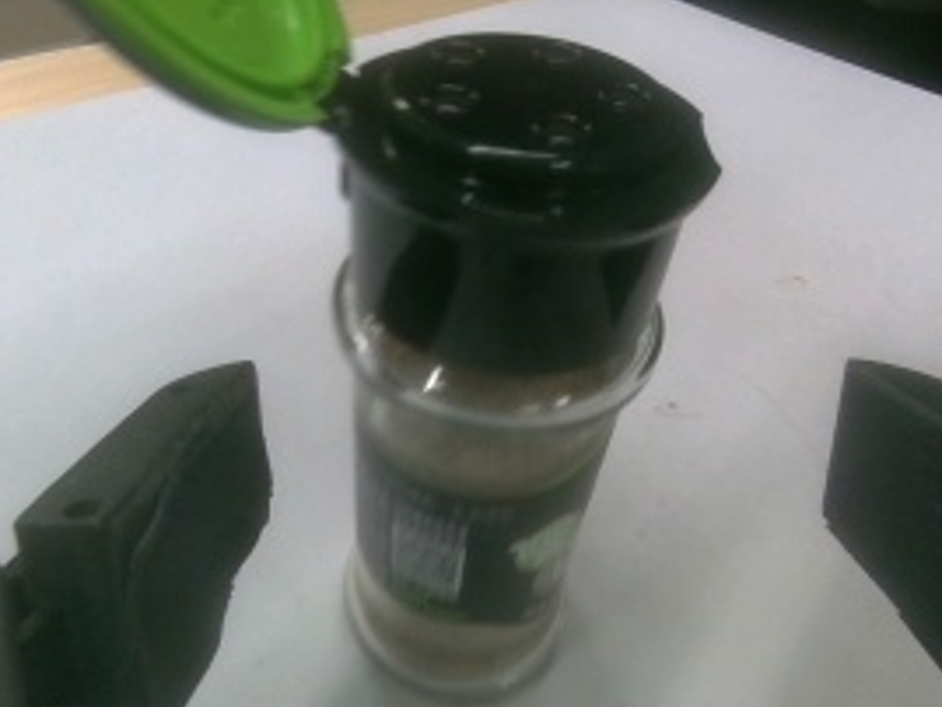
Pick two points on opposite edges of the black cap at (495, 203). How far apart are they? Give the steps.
Actual size ≈ 3.5 cm
Opposite edges: (351, 203), (691, 203)
Apparent size = 691 − 351 = 340 px
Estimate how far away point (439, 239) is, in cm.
7.4
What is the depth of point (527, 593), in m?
0.119
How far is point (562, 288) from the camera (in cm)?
7.7
